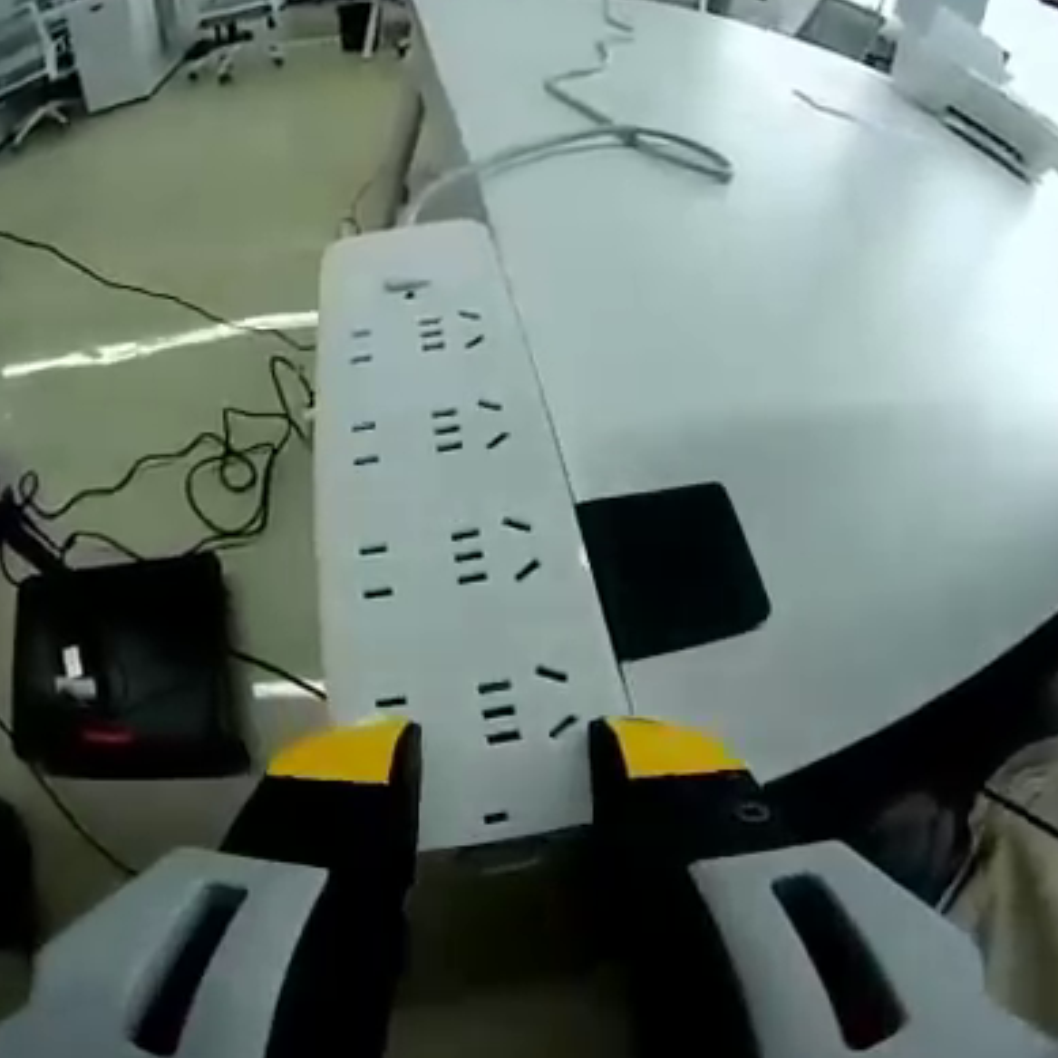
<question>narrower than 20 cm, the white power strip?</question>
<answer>yes</answer>
